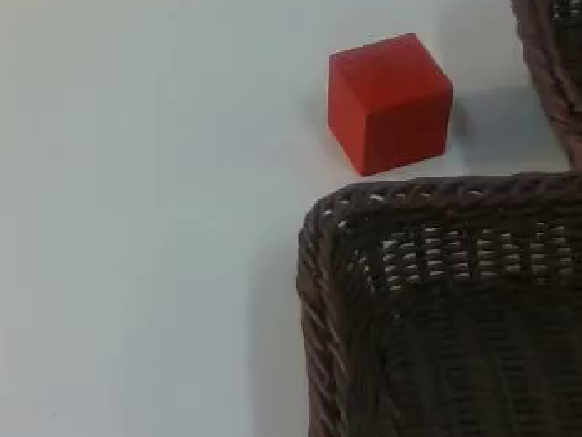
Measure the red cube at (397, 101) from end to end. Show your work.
Actual span ~ 7.0 cm
Endpoints: (328, 121), (450, 86)
Span in the image = sqrt((450 - 328)**2 + (121 - 86)**2) = 127 px
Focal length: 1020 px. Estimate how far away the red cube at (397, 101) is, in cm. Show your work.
Depth = focal length * actual span / span in the image = 1020 * 7.0 / 127 = 56.2 cm
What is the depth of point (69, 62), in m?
0.62
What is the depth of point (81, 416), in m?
0.46
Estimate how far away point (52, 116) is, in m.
0.59
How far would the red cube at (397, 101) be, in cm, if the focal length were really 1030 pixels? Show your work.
Depth = focal length * actual span / span in the image = 1030 * 7.0 / 127 = 56.8 cm
